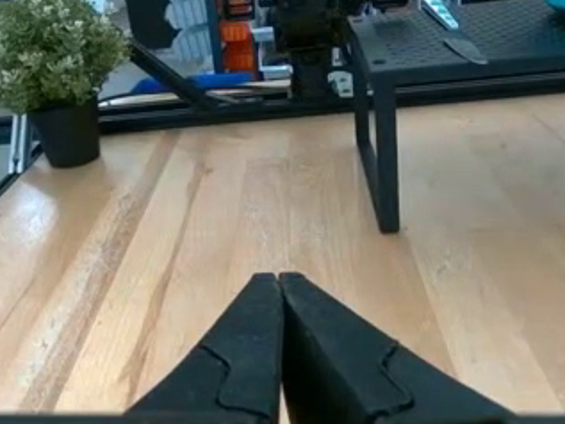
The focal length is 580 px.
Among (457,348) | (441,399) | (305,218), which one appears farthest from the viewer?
(305,218)

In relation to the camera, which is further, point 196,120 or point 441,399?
point 196,120

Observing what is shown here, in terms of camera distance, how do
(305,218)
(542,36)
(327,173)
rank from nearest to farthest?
(542,36) < (305,218) < (327,173)

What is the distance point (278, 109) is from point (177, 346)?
1.464 ft

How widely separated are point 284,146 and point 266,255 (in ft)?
0.771

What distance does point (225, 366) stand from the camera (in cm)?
6.8

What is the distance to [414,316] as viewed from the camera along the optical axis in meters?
0.389

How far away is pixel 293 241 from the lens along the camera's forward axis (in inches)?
19.00

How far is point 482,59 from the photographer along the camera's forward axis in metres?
0.421

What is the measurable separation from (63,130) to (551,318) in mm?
521

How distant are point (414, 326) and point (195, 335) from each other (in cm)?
14.2

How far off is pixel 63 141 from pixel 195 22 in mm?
2315

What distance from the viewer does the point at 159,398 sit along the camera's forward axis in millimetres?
61

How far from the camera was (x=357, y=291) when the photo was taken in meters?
0.417

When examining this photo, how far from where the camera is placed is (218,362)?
6.9cm

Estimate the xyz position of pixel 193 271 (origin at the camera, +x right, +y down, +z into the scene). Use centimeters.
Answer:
(-7.2, 4.7, 45.6)

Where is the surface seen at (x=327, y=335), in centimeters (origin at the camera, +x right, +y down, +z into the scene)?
(0.6, 1.6, 7.8)

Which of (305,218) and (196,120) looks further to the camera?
(196,120)

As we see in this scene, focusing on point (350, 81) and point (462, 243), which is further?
point (350, 81)

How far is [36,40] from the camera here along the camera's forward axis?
22.32 inches

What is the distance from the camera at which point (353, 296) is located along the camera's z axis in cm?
41.1

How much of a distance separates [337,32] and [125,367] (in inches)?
19.72

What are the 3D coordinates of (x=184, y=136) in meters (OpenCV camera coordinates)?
(-0.129, -0.099, 0.739)
